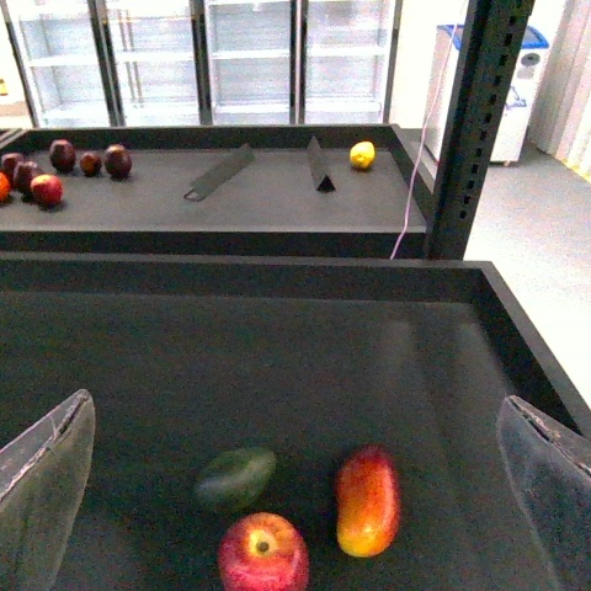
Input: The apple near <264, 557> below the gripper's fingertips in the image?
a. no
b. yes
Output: b
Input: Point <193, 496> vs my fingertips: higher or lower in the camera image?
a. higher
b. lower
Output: b
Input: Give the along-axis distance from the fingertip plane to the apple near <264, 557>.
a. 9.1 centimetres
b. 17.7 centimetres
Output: b
